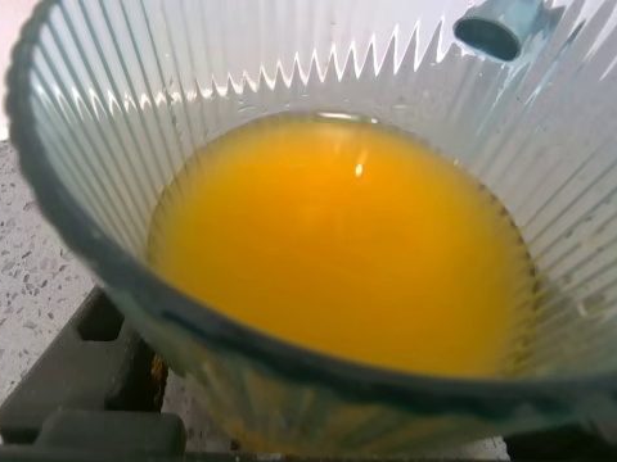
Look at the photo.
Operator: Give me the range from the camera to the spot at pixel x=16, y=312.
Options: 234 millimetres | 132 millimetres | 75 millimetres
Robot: 132 millimetres
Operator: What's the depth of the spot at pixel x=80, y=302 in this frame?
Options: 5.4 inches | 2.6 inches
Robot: 5.4 inches
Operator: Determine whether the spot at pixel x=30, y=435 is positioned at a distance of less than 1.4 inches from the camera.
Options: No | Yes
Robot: No
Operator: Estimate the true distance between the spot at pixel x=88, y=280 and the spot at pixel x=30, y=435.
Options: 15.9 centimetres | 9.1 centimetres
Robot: 9.1 centimetres
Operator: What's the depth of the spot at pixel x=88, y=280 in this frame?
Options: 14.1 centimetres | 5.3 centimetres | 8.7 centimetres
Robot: 14.1 centimetres
